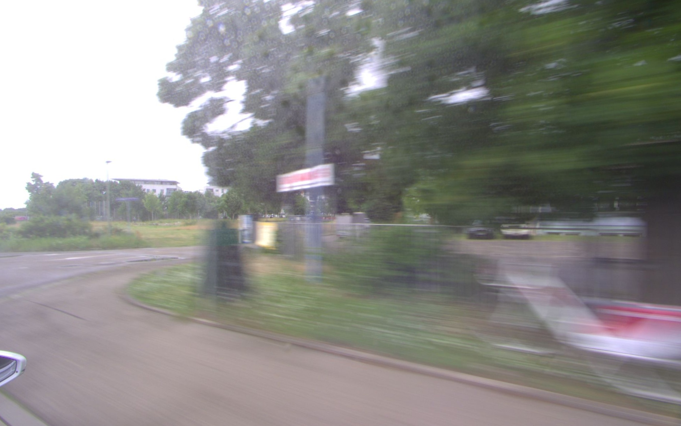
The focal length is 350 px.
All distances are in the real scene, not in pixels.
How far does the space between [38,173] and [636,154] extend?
44.2 meters

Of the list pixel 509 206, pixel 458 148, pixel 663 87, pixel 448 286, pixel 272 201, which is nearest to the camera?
pixel 663 87

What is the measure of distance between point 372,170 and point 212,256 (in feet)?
19.0

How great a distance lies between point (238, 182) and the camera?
1291 cm

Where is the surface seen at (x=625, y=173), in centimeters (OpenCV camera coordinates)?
(294, -40, 368)

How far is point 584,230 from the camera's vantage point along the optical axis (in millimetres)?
3760

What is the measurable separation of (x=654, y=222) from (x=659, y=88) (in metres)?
1.94

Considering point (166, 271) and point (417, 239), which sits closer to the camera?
point (417, 239)

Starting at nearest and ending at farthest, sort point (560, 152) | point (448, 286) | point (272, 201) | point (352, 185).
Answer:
1. point (560, 152)
2. point (448, 286)
3. point (352, 185)
4. point (272, 201)

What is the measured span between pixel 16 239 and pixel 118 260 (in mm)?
12703

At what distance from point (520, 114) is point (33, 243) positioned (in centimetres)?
2605

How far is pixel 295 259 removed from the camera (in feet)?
31.2

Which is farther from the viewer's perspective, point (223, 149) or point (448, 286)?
point (223, 149)

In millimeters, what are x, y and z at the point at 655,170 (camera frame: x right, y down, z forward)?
(2755, -353, 3109)

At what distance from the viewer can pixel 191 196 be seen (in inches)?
2347

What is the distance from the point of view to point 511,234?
4.02 m

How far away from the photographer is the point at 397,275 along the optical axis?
237 inches

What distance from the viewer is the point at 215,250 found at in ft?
15.9

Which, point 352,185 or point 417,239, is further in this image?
point 352,185

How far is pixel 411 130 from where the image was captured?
4883 millimetres

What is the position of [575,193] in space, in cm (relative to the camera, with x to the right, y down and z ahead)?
(206, -17, 311)

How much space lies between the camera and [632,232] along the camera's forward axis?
12.5ft

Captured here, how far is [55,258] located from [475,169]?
57.2 ft
